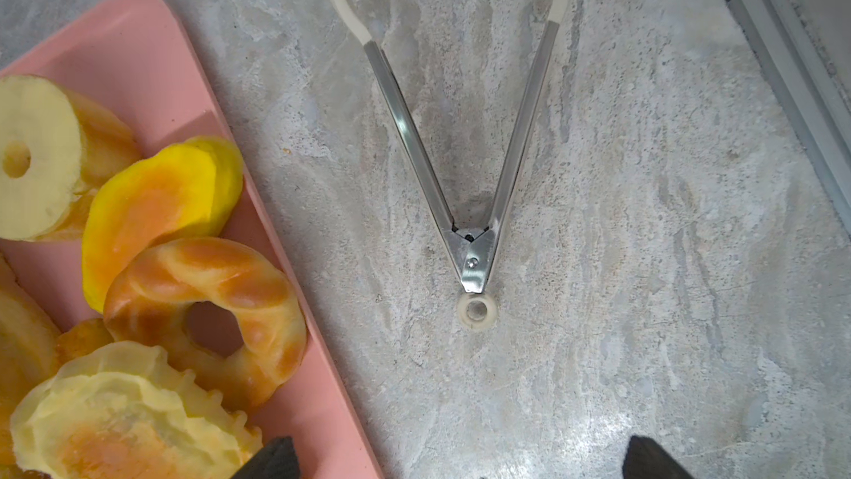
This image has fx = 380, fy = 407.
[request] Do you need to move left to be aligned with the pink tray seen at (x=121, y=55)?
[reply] yep
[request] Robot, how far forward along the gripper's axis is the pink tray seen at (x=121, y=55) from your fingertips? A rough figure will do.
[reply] Still 23 cm.
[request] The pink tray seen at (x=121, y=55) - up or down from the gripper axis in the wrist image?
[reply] Go up.
